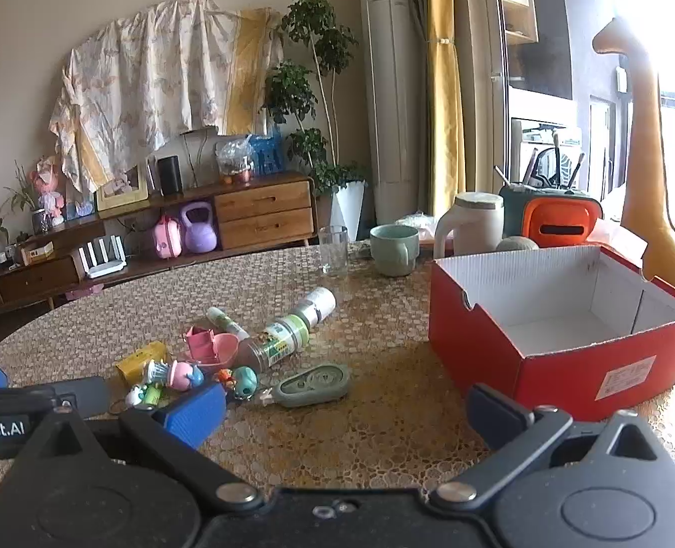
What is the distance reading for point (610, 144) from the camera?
7.028 feet

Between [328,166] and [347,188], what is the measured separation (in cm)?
16.7

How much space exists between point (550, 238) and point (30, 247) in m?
2.302

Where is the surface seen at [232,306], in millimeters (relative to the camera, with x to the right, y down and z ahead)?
(-174, 51, 599)

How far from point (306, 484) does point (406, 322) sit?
282 millimetres

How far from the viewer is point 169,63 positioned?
1.640 meters

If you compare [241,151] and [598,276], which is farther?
[241,151]

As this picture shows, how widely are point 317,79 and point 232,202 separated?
821mm

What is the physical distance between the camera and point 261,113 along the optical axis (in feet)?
6.131

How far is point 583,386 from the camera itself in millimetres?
253

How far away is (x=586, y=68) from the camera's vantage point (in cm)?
183.4

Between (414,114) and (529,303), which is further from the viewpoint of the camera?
(414,114)

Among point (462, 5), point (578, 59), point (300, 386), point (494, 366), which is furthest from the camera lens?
point (578, 59)

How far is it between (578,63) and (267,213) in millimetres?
2235

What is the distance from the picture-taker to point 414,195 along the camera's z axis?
1.990 metres

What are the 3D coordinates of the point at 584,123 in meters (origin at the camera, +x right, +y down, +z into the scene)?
(1.653, -1.053, 1.976)

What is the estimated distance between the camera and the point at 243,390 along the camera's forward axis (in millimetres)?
374

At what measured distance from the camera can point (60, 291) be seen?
1.653 meters

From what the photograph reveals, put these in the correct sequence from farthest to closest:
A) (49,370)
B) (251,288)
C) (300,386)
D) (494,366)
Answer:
(251,288) > (49,370) > (300,386) > (494,366)

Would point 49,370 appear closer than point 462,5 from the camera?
Yes

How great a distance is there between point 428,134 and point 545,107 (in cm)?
80.2

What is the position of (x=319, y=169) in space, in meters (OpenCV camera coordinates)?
(-0.097, -0.556, 1.929)

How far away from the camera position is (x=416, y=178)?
1.954 metres
